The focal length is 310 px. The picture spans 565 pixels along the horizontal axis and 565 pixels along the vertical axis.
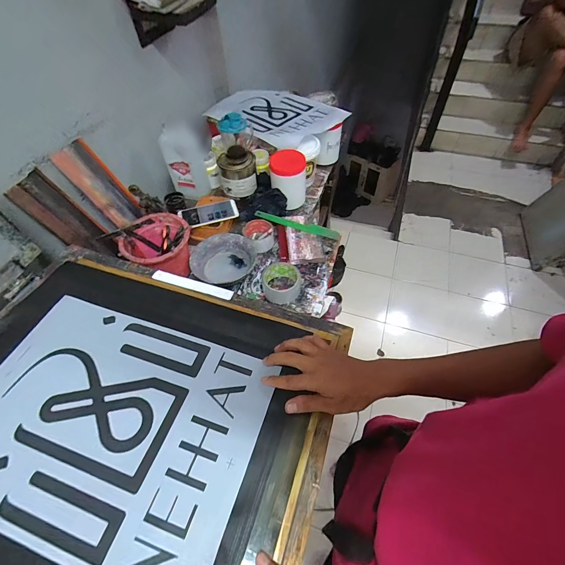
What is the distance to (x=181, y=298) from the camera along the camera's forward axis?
0.56 meters

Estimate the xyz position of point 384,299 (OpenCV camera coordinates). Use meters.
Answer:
(0.577, 0.099, 1.737)

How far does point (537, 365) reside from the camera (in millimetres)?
370

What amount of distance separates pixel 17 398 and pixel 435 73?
9.179 feet

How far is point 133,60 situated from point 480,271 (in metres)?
1.86

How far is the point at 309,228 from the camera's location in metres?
0.83

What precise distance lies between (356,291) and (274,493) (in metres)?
1.39

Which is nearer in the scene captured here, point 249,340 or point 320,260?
point 249,340

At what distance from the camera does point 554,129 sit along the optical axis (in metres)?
1.99

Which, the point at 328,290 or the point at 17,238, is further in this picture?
the point at 328,290

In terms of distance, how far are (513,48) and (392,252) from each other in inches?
53.33

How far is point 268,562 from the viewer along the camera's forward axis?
34.2 cm

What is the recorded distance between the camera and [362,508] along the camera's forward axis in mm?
417

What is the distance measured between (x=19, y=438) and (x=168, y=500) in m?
0.23

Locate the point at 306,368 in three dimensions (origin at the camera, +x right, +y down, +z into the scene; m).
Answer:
(0.034, 0.125, 0.442)

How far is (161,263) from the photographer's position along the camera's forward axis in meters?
0.67

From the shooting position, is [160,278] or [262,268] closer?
[160,278]

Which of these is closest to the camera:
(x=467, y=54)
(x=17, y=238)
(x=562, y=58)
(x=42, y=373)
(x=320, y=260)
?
(x=42, y=373)

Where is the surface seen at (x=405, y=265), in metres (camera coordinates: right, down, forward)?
(0.712, -0.101, 1.765)

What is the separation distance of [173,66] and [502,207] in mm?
2035

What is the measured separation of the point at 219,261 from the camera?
78.4 cm

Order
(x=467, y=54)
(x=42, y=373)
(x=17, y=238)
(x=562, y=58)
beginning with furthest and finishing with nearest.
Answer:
(x=467, y=54), (x=562, y=58), (x=17, y=238), (x=42, y=373)

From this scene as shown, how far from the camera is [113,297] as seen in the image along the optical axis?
0.56 m
